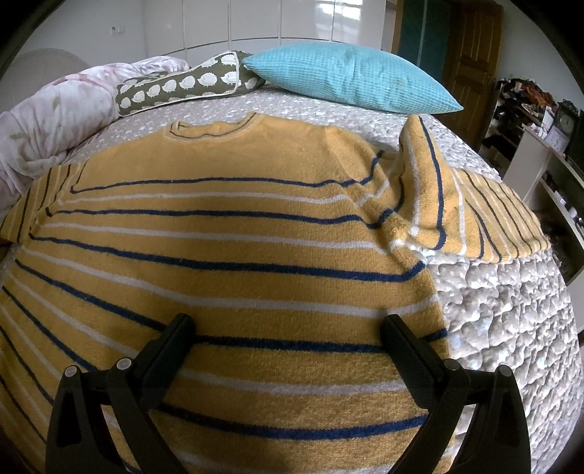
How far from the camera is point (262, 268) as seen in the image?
0.405ft

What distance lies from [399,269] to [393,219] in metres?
0.03

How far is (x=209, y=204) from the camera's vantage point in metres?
0.16

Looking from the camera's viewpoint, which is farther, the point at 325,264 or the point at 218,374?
the point at 325,264

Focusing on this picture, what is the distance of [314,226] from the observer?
14.3 centimetres

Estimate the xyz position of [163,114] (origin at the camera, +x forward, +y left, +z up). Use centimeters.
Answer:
(37.1, 27.6, 30.2)

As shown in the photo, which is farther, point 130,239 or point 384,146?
point 384,146

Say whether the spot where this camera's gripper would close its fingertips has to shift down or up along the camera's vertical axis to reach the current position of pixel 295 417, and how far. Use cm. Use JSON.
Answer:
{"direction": "down", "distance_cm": 3.4}

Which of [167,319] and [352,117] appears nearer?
[167,319]

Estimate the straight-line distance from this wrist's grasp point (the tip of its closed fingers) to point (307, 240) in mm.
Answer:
45

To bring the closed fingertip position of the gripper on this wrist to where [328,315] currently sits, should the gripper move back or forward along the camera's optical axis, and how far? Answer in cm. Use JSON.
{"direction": "back", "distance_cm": 2.4}

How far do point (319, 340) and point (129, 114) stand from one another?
0.70 m

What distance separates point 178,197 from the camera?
168 mm

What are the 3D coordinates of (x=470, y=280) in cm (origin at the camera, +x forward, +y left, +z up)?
(12.4, -13.5, -2.2)

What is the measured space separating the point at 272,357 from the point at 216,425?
0.04 metres

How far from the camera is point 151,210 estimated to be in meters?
0.16

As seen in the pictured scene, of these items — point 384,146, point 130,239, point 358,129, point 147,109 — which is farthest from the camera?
point 147,109

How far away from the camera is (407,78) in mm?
278

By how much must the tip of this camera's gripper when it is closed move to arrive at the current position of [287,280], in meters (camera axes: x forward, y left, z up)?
(-0.011, 0.002, 0.021)

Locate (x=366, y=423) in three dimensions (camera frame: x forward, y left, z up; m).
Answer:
(0.072, -0.034, -0.075)

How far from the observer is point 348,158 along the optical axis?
20.0 cm

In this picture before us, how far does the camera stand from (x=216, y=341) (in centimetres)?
9.8

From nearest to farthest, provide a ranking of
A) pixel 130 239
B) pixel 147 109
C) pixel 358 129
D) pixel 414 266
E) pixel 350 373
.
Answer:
pixel 350 373, pixel 414 266, pixel 130 239, pixel 358 129, pixel 147 109

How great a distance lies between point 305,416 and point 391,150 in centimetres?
29.3

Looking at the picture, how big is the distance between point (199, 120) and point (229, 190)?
10.08 inches

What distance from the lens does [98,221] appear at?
0.500 ft

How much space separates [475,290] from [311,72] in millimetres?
416
